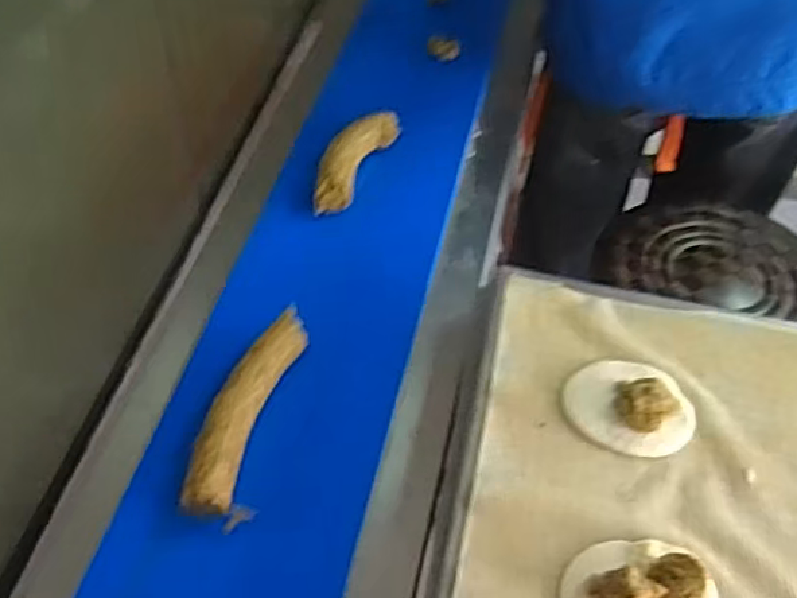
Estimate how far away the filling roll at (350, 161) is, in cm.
86.6
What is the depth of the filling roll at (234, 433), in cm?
67.2
